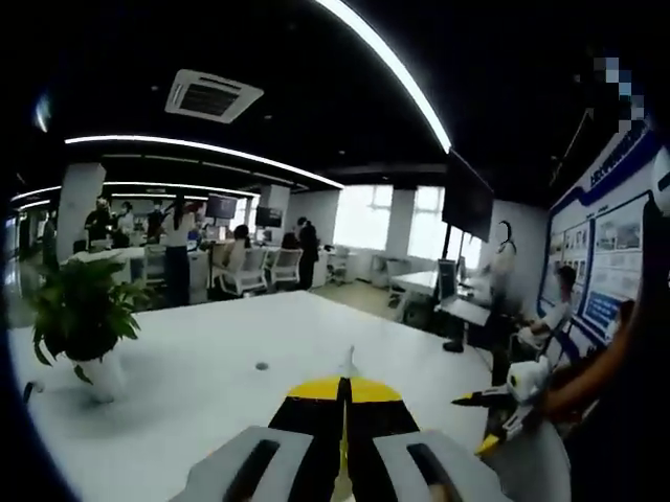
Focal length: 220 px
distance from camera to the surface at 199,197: 492 centimetres
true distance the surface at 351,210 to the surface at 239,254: 399 centimetres
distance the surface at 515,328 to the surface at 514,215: 325 centimetres
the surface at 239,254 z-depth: 239 centimetres
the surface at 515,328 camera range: 137 centimetres
